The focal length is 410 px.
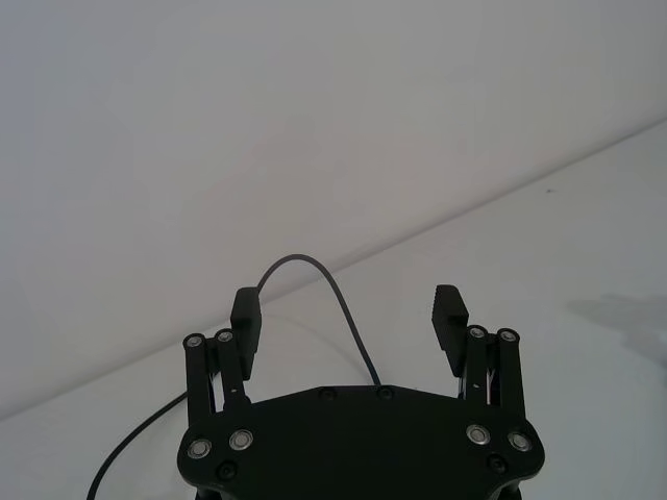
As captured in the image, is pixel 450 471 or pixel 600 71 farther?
pixel 600 71

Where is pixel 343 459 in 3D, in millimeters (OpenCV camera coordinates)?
(2, 48, 93)

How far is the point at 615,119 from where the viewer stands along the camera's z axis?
0.641 meters

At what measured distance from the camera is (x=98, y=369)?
387 mm

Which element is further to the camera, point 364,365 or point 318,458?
point 364,365

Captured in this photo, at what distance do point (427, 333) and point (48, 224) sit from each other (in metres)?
0.324

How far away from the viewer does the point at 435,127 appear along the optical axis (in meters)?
0.491

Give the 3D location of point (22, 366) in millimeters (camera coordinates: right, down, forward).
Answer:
(-268, 99, 351)

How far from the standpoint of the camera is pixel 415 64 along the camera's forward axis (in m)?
0.449

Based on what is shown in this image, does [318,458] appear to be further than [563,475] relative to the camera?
No

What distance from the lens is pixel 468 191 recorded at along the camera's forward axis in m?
0.553

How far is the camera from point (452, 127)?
0.505 m

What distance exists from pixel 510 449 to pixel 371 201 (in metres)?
0.399

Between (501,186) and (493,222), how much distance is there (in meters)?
0.102

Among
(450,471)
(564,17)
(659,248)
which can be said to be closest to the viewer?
(450,471)

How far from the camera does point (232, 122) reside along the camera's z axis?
37.2cm

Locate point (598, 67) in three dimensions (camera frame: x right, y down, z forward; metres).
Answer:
(0.376, -0.261, 0.573)

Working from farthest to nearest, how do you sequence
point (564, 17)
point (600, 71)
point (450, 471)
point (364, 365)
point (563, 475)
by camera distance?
point (600, 71)
point (564, 17)
point (364, 365)
point (563, 475)
point (450, 471)

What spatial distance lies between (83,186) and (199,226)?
0.099 meters

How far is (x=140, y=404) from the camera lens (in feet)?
1.178

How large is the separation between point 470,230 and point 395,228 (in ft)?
0.297

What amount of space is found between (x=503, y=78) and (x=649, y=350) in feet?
1.204

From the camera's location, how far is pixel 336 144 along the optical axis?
43.2 centimetres
